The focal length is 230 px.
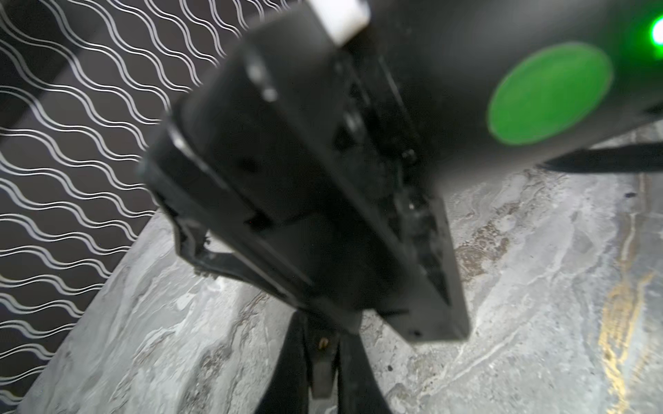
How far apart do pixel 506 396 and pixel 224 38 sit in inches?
26.22

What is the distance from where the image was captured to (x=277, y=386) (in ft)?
0.20

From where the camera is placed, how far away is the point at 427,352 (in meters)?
0.19

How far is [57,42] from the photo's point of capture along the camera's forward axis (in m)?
0.35

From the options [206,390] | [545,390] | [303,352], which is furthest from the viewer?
[206,390]

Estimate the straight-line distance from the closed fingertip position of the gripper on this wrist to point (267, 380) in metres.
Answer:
0.20

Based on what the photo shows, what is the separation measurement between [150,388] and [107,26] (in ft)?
1.70

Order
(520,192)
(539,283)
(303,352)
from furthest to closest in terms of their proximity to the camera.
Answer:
(520,192)
(539,283)
(303,352)

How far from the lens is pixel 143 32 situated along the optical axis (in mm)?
413

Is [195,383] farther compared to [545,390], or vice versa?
[195,383]

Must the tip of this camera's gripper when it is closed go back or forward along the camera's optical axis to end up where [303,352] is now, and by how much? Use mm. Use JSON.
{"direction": "back", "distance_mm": 22}

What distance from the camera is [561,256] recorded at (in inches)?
7.04

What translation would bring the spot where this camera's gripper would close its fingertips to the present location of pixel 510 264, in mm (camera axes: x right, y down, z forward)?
(153, 4, 96)

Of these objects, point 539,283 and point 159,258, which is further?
point 159,258

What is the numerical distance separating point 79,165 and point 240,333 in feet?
1.34

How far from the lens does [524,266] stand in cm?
18.6

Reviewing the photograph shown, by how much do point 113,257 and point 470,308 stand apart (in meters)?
0.63

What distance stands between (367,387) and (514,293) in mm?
187

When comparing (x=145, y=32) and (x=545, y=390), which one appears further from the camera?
(x=145, y=32)

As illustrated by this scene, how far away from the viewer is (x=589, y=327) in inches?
6.23

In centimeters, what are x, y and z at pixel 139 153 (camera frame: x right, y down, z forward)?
(-37.0, -7.4, 46.1)

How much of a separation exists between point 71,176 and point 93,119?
0.328 feet

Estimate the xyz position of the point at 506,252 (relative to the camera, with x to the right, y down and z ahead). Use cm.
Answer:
(15.2, 4.7, 19.5)

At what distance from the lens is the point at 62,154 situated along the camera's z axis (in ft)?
1.27

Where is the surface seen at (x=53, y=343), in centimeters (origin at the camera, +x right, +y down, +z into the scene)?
(-52.8, 27.4, 44.9)

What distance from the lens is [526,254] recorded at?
0.619 ft

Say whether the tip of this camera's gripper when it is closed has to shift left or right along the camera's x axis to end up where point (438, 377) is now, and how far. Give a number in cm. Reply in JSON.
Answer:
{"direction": "right", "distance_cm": 8.9}
